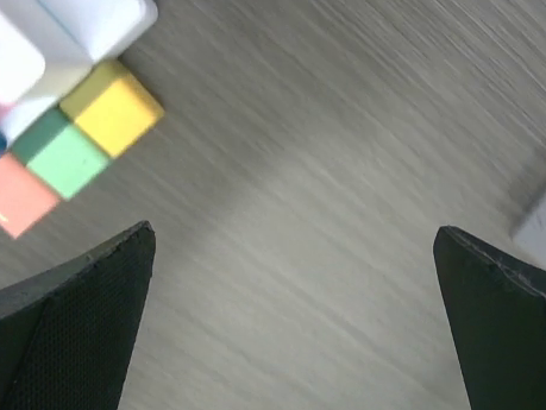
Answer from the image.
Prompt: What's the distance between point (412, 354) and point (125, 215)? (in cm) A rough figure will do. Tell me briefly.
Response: About 24 cm, straight-line.

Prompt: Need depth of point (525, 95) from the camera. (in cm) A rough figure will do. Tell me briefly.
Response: Somewhere near 30 cm.

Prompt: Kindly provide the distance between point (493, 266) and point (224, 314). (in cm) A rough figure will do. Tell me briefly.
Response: Somewhere around 27 cm.

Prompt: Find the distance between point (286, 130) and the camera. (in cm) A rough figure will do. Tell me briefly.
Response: The depth is 31 cm.

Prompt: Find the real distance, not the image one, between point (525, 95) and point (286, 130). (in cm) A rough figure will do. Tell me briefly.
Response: Around 16 cm, point to point.

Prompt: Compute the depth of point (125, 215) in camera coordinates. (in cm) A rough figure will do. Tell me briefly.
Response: Approximately 33 cm.

